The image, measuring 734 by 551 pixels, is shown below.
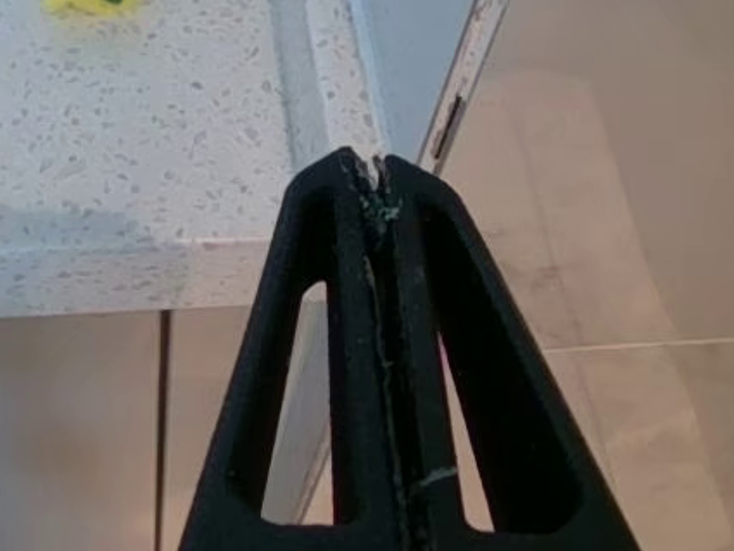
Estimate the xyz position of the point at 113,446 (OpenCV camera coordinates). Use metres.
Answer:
(-0.104, 0.070, 0.450)

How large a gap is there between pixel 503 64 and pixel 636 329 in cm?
13.5

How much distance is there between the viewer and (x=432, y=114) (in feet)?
0.83

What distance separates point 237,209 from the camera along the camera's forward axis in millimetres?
327

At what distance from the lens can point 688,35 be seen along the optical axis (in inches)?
8.92

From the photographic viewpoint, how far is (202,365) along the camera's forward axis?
1.291ft

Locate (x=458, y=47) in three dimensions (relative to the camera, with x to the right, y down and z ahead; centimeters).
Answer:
(1.8, -4.7, 23.2)

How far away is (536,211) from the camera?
0.918 ft

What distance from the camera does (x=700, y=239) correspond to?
0.30 meters

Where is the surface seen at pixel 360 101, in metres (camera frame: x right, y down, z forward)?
(-0.002, -0.047, 0.303)

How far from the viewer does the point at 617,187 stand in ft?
0.89

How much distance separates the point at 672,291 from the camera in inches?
12.58

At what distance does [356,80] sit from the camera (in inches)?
12.02
